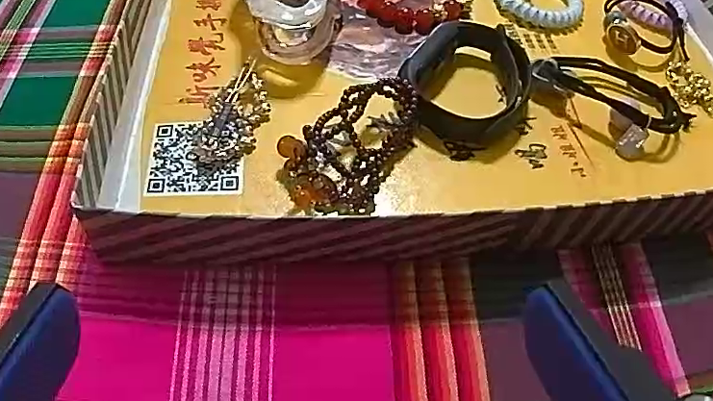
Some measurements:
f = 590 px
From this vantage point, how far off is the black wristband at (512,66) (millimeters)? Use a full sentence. Along the camera's viewing axis, the black wristband at (512,66) is 252 mm out.
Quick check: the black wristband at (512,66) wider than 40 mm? yes
